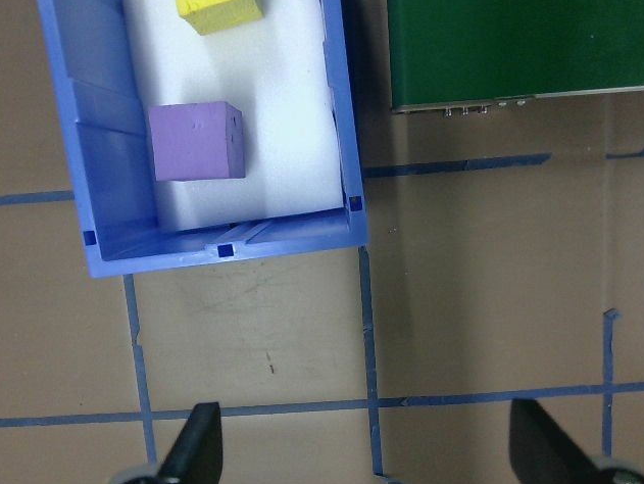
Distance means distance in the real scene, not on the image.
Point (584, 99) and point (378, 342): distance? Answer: 0.305 m.
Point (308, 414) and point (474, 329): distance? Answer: 0.193 m.
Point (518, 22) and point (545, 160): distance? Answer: 0.137 m.
